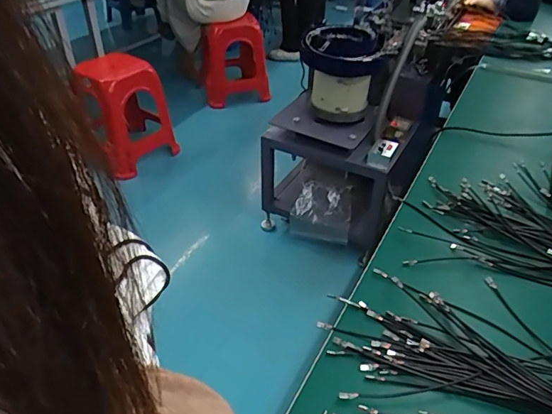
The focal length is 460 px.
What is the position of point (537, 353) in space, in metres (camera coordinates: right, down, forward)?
(0.367, 0.206, 0.645)

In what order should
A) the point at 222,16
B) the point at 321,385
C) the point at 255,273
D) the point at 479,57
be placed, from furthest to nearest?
the point at 222,16 → the point at 255,273 → the point at 479,57 → the point at 321,385

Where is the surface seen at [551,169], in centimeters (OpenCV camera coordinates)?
(62.0, -8.5, 103.4)

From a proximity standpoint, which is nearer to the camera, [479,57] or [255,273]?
[479,57]

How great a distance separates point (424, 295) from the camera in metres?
0.717

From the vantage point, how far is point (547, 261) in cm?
78.1

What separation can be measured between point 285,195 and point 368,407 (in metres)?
1.332

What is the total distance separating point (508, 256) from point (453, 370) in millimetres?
278

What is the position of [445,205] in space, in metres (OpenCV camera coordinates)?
(0.334, -0.003, 0.909)

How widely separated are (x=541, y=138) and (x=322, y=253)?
3.082 ft

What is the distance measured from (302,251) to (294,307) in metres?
0.251

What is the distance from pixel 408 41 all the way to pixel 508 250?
1020mm

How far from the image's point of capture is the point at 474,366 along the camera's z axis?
0.608 metres

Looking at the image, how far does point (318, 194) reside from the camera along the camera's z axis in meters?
1.889

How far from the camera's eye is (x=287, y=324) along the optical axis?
198.6 centimetres

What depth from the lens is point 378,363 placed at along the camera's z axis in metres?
0.622

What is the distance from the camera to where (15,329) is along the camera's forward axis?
13.4cm

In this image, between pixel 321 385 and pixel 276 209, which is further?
pixel 276 209

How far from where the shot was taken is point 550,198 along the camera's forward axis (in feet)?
2.980

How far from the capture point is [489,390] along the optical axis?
59.2cm

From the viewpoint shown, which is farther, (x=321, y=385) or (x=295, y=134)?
(x=295, y=134)

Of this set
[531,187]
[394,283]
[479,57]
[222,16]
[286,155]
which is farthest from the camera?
[222,16]

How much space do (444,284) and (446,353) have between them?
0.142 m
